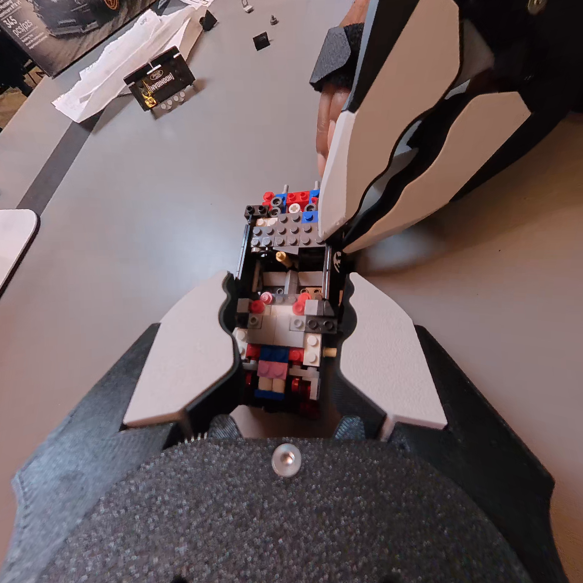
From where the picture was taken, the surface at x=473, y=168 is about 4.3 in away.
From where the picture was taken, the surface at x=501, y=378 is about 4.7 in away.
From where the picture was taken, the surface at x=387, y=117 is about 3.8 in away.
